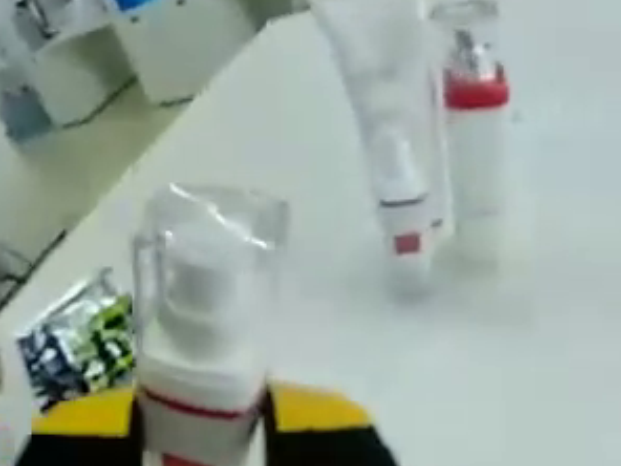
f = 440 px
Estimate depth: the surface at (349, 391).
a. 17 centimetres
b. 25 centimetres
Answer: b. 25 centimetres
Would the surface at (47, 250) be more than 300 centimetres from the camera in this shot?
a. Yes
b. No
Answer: b. No
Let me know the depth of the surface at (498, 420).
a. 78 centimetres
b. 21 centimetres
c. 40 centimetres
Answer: b. 21 centimetres
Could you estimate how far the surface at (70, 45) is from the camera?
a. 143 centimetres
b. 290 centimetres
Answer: b. 290 centimetres
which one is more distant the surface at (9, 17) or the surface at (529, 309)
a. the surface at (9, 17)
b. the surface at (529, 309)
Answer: a. the surface at (9, 17)
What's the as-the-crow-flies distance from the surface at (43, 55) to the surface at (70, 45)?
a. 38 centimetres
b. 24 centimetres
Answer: b. 24 centimetres
